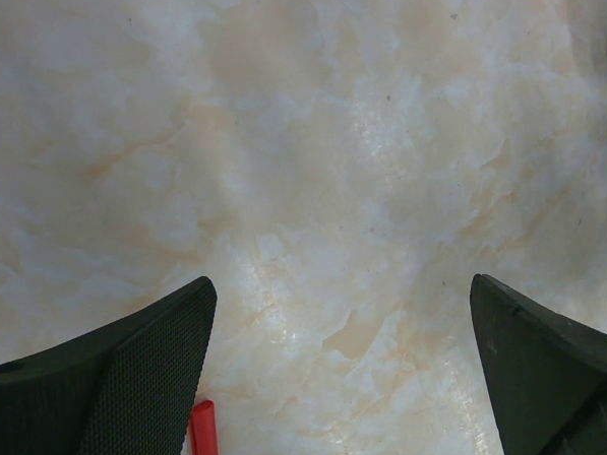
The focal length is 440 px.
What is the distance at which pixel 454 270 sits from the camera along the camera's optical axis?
0.284m

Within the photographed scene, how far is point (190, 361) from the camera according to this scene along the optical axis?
0.418ft

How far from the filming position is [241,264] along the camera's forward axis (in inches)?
9.60

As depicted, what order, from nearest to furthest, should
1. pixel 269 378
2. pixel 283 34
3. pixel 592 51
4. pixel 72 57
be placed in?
pixel 72 57 < pixel 283 34 < pixel 269 378 < pixel 592 51

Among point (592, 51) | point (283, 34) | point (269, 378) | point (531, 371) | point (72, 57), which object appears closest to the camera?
point (531, 371)

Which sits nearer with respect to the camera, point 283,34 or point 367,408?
point 283,34

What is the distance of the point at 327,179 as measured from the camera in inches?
9.78

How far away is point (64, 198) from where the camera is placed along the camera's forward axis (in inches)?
8.46

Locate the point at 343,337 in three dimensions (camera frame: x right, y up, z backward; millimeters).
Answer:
(25, -68, -270)

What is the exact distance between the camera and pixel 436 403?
0.300m

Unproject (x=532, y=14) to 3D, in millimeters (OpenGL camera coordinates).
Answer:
(145, 135, -265)

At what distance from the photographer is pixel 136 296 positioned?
232 mm

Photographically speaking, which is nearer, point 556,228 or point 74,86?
point 74,86

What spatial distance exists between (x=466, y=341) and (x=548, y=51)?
0.203 m

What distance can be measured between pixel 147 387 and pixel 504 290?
0.095m

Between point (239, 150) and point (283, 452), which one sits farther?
point (283, 452)

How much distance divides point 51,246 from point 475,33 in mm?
259

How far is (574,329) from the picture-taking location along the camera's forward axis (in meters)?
0.091

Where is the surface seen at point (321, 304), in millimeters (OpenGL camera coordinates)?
(11, -46, -262)

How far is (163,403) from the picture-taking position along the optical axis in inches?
4.27

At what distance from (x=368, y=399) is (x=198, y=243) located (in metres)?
0.150

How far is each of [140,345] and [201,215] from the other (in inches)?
5.54

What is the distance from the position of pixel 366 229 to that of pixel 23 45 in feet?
0.615
